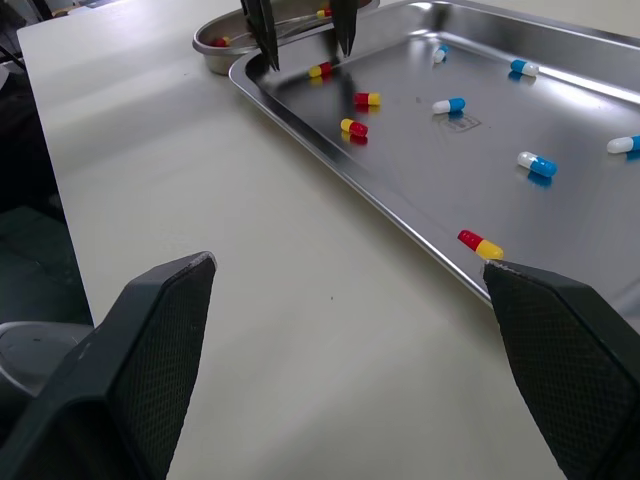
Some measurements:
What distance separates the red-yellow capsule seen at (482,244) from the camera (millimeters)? As far as I can tell, the red-yellow capsule seen at (482,244) is 158 millimetres from the camera.
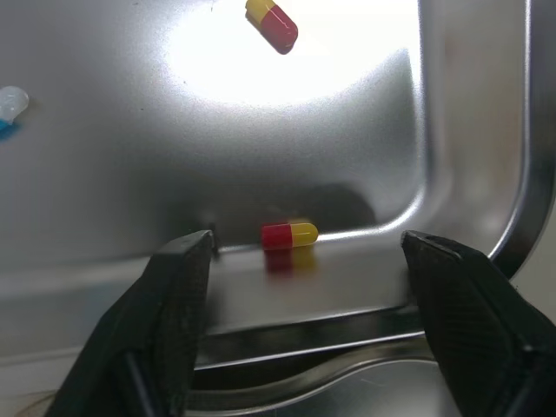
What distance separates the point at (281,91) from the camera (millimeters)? As far as I can tell, the point at (281,91) is 109 millimetres from the camera.
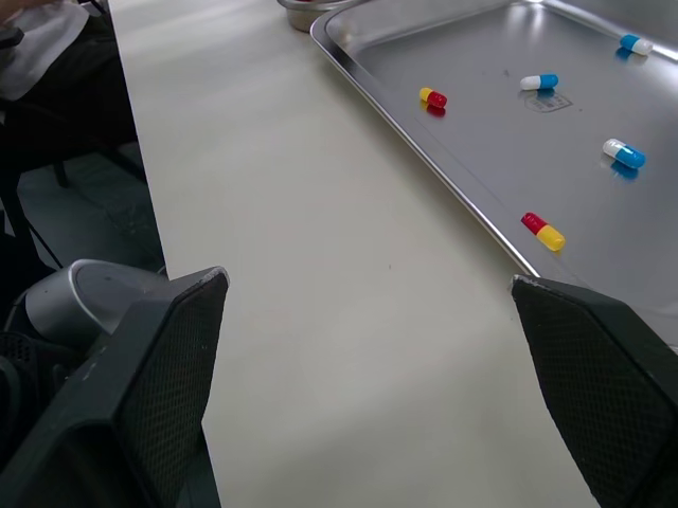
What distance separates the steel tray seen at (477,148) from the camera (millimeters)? As far as I can tell, the steel tray seen at (477,148) is 215 millimetres from the camera.
